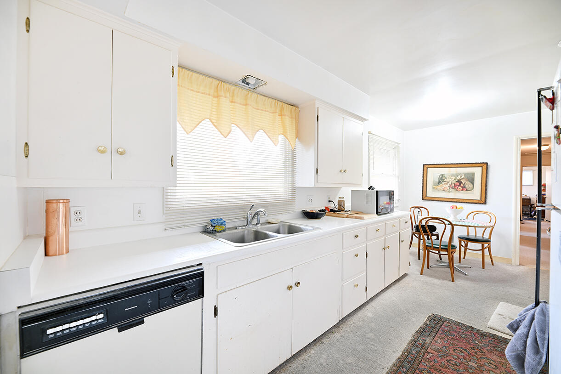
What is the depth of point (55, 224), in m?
1.092
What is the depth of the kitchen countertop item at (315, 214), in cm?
240.6
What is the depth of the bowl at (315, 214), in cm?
240.6
